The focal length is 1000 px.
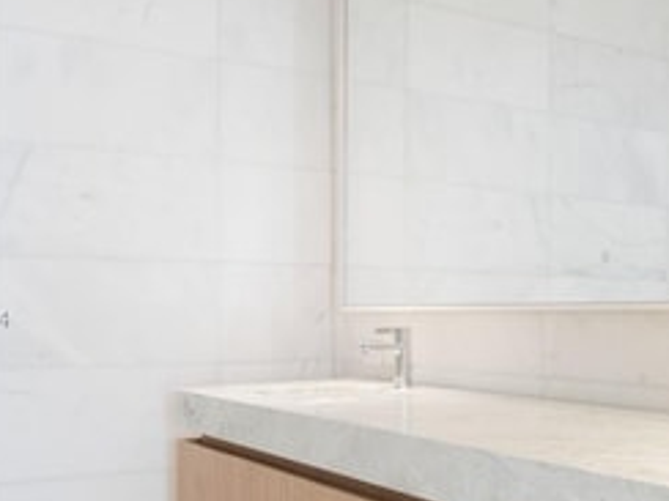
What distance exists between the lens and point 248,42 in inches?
123

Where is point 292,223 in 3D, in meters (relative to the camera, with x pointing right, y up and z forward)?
(-0.12, 0.08, 3.16)

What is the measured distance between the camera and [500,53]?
8.30ft

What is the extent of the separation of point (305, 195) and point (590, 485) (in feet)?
6.63

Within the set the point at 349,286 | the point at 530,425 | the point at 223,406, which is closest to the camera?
the point at 530,425

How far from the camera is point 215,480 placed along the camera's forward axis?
2.50 metres

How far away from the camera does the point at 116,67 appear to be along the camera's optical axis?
9.63 ft

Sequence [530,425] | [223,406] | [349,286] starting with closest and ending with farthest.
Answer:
[530,425], [223,406], [349,286]

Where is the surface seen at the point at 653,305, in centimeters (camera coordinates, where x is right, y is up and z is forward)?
(67, -11, 202)

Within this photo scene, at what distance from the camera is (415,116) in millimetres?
2860

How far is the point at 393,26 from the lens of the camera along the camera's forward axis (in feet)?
9.68

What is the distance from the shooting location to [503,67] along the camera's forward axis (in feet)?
8.27

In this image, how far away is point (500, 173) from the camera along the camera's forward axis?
2.52m

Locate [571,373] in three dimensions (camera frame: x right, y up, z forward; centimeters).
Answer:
(56, -29, 230)

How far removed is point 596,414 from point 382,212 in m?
1.16

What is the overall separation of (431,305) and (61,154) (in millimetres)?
1048

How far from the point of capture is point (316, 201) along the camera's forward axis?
3204 mm

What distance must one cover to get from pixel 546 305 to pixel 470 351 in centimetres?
39

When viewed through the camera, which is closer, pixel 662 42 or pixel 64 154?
pixel 662 42

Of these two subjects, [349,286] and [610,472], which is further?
[349,286]

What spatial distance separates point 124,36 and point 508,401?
147 centimetres

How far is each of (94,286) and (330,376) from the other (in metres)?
0.76

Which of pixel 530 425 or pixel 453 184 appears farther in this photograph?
pixel 453 184
